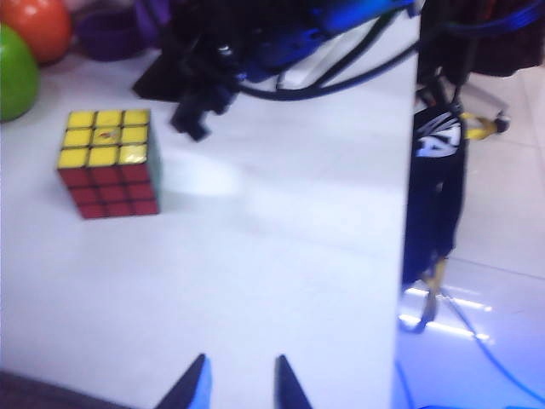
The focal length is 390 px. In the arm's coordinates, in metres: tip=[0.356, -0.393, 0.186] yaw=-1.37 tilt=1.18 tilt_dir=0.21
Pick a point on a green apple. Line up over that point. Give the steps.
Green apple: at (20, 76)
Going straight down, the gripper lands: below the picture
Offset right in the picture ≈ -0.218 m
Offset up in the picture ≈ 0.258 m
Picture right, in the arm's axes = (cos(yaw), sin(yaw)) = (cos(-1.37), sin(-1.37)) = (0.199, -0.980)
Picture up, in the arm's axes = (-sin(yaw), cos(yaw)) = (0.980, 0.199)
Move = offset right × picture right + offset up × picture up = -0.218 × (0.199, -0.980) + 0.258 × (0.980, 0.199) = (0.209, 0.265) m
Goal = tip + move = (0.356, -0.393) + (0.209, 0.265) = (0.565, -0.128) m
Length of the move = √(0.209² + 0.265²) = 0.337 m
Lined up already (within 0.02 m)? 0.337 ≥ 0.02, so no
